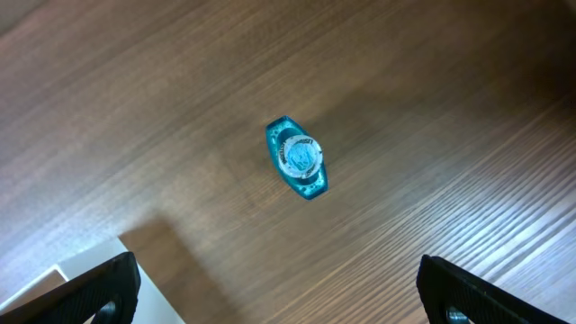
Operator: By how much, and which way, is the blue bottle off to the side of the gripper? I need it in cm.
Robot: 0.6cm to the right.
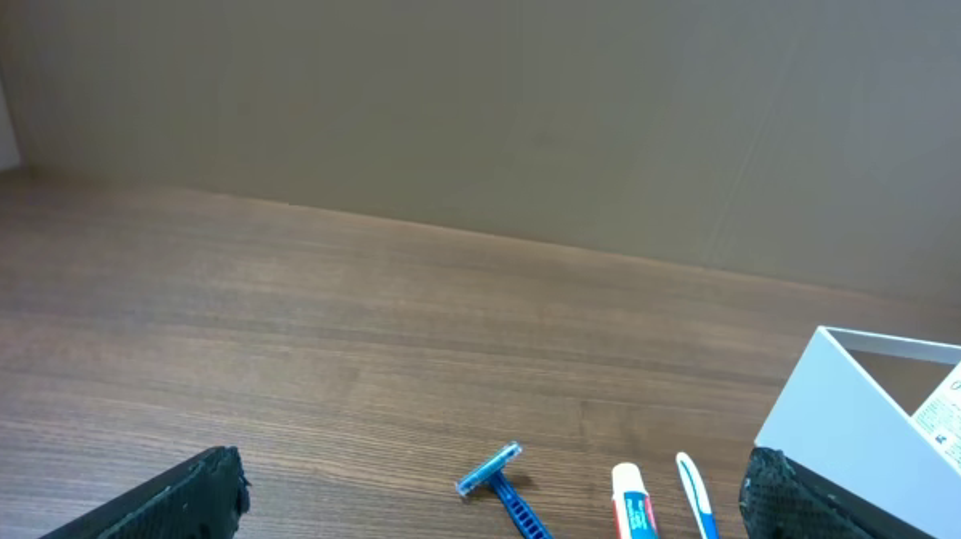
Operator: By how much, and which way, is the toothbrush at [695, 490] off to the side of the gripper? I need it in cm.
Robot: 12.0cm to the right.
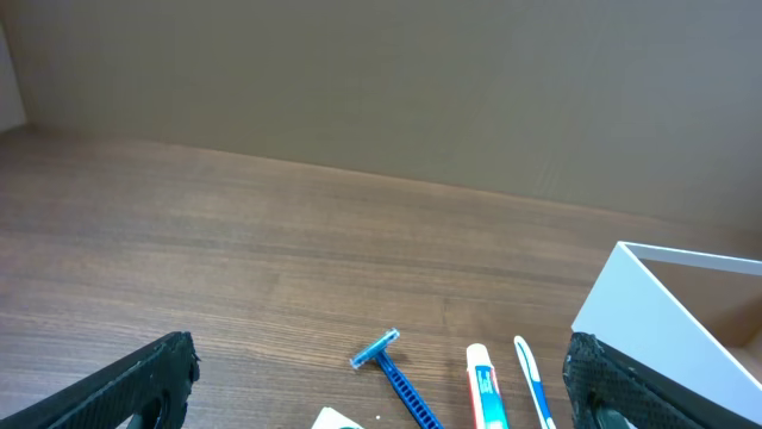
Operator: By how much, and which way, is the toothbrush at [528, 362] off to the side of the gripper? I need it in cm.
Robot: 11.9cm to the right.
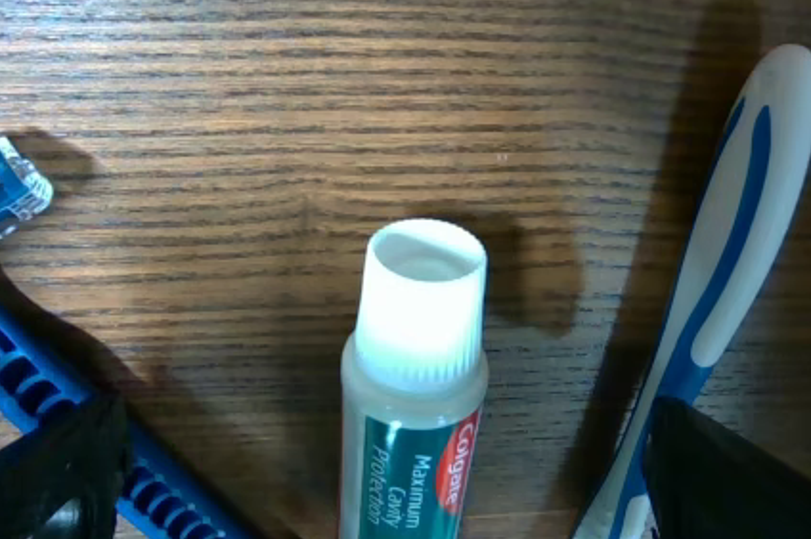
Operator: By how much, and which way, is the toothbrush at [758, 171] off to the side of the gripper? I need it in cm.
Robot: 5.1cm to the right.
